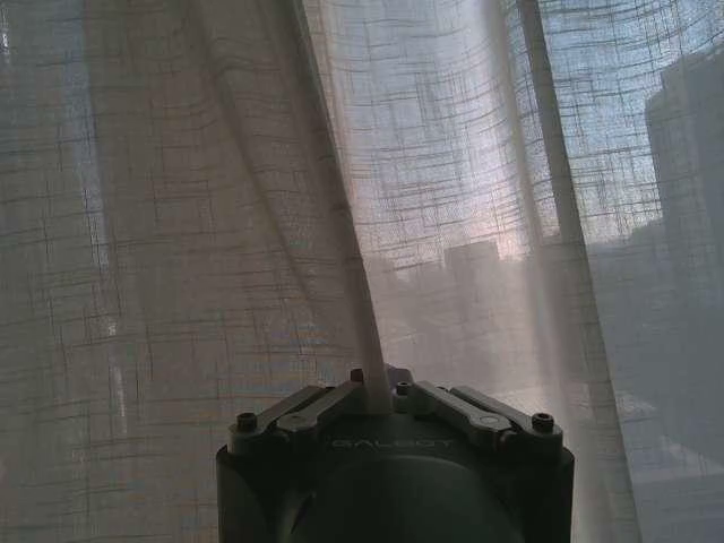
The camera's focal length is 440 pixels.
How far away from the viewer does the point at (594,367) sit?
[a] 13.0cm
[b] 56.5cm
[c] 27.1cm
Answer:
c
